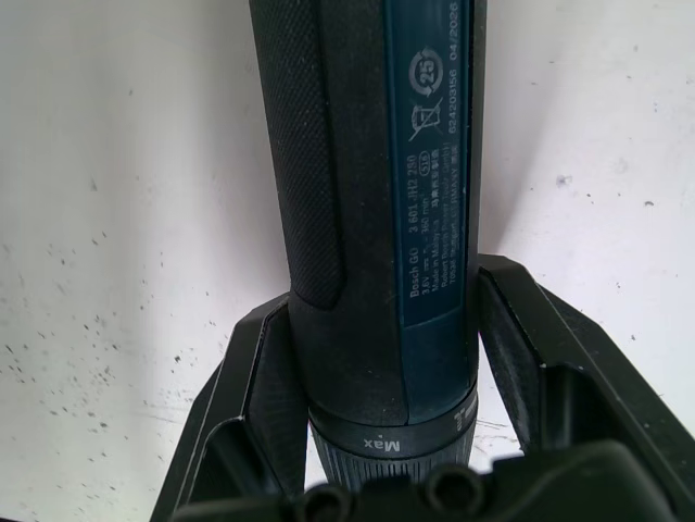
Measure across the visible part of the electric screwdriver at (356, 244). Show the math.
Real size ≈ 3.3 cm
Opposite edges: (286, 244), (476, 244)
Size in the image = 476 - 286 = 190 px
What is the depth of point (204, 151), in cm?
9.6
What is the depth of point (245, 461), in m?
0.065
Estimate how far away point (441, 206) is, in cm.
6.5
